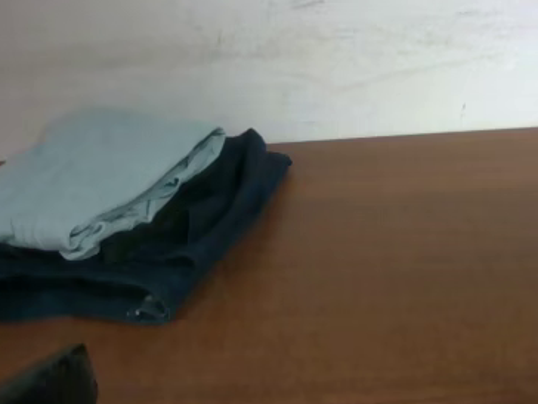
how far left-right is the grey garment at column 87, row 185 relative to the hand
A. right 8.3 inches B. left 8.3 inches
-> B
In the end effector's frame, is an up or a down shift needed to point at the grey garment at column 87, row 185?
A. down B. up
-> A
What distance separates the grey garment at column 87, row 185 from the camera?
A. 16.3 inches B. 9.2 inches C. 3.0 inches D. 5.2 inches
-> A
